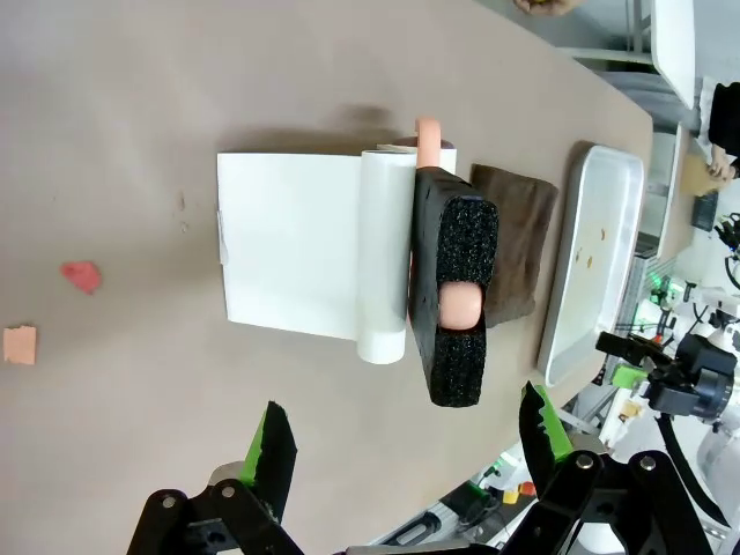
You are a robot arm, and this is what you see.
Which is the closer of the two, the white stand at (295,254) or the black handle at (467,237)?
black handle

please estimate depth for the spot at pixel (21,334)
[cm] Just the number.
16.6

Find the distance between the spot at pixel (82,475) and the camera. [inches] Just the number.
8.2

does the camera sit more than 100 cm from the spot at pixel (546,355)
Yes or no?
no

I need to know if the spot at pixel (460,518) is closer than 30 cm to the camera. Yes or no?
no

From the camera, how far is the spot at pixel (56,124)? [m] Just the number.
0.148

